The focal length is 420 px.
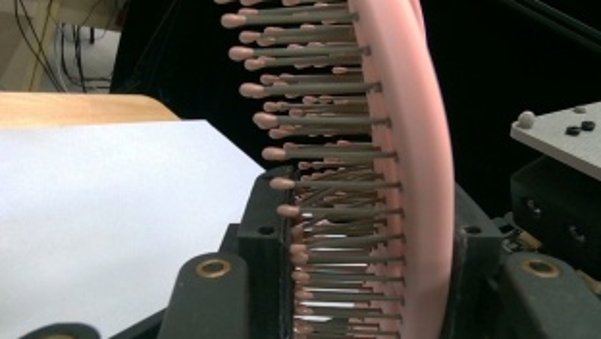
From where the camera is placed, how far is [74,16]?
1461 mm

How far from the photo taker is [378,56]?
72 mm

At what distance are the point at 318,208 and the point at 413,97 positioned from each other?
0.030 m

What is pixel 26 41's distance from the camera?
4.590ft

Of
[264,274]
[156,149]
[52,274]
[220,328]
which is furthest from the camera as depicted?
[156,149]

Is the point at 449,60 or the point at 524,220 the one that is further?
the point at 449,60

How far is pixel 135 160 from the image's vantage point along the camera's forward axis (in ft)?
1.367

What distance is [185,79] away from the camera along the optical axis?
145.8 centimetres

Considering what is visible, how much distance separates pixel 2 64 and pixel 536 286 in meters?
1.844

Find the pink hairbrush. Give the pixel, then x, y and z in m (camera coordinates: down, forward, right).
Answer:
(380, 178), at (0.002, 0.084, 0.016)

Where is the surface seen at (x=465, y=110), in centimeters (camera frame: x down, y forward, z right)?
(-14.6, 103.5, 41.0)

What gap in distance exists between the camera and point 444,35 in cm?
103.3

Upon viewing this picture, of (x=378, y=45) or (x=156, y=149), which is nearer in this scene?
(x=378, y=45)

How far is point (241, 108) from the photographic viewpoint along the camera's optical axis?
56.69 inches

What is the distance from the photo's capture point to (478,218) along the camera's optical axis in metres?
0.083

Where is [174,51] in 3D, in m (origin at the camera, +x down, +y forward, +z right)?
(-0.392, 1.394, -0.417)

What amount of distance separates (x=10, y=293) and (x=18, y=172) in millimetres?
122

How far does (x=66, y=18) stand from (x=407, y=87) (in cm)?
167.7
